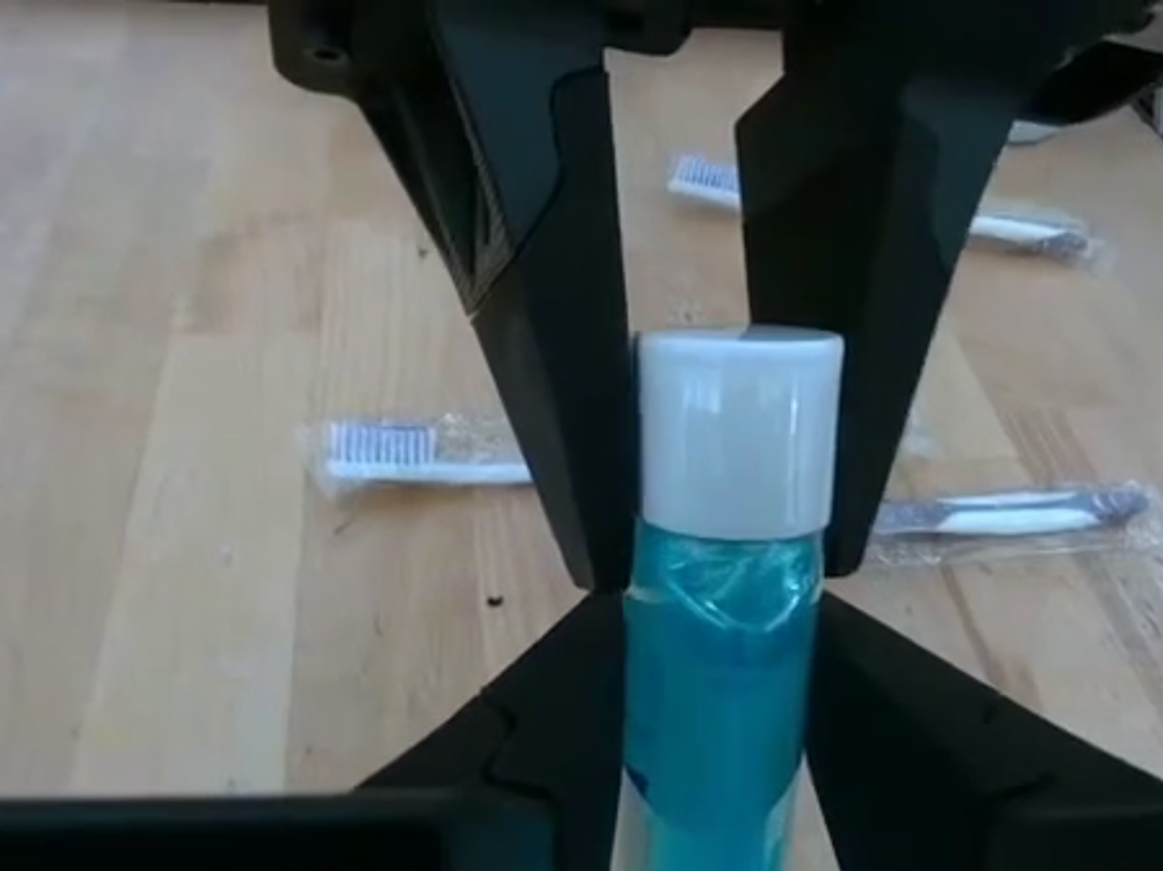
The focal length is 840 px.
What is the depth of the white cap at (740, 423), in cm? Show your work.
Real span ≈ 2.0 cm
Edges: (740, 329), (740, 538)
Span in pixels = 538 - 329 = 209 px
Depth = focal length · real span / span in pixels = 840 · 2.0 / 209 = 8.0 cm
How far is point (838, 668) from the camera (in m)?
0.087
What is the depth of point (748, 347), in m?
0.080
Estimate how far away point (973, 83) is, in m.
0.092
